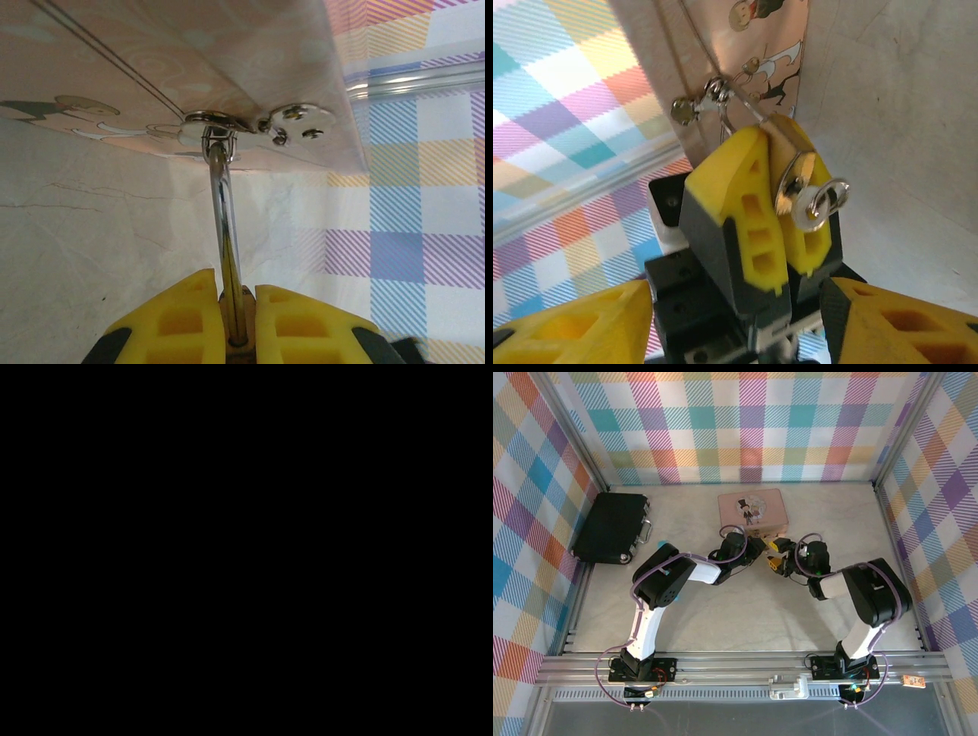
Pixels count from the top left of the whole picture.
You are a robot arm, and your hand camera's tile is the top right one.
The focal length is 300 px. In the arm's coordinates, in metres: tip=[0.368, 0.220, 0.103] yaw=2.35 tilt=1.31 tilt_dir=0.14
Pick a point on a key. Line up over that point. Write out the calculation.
Key: at (805, 204)
Where the gripper would land: (977, 178)
Error right in the picture ≈ -0.018 m
Error up in the picture ≈ -0.008 m
Picture right, in the arm's axes = (cos(yaw), sin(yaw)) = (cos(2.35), sin(2.35)) = (-0.703, 0.711)
Picture up, in the arm's axes = (-sin(yaw), cos(yaw)) = (-0.711, -0.703)
Move = error right * picture right + error up * picture up = -0.018 * (-0.703, 0.711) + (-0.008) * (-0.711, -0.703) = (0.018, -0.007) m
Goal = tip + move = (0.368, 0.220) + (0.018, -0.007) = (0.386, 0.213) m
Distance to move = sqrt(0.018^2 + (-0.007)^2) = 0.019 m
Lined up before the move (within 0.02 m)? 0.019 < 0.02, so yes
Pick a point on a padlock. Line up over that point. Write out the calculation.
Padlock: at (787, 140)
Where the gripper would land: (977, 178)
Error right in the picture ≈ -0.040 m
Error up in the picture ≈ 0.000 m
Picture right, in the arm's axes = (cos(yaw), sin(yaw)) = (cos(2.35), sin(2.35)) = (-0.703, 0.711)
Picture up, in the arm's axes = (-sin(yaw), cos(yaw)) = (-0.711, -0.703)
Move = error right * picture right + error up * picture up = -0.040 * (-0.703, 0.711) + 0.000 * (-0.711, -0.703) = (0.028, -0.028) m
Goal = tip + move = (0.368, 0.220) + (0.028, -0.028) = (0.396, 0.192) m
Distance to move = sqrt(0.028^2 + (-0.028)^2) = 0.040 m
Lined up before the move (within 0.02 m)? 0.040 >= 0.02, so no
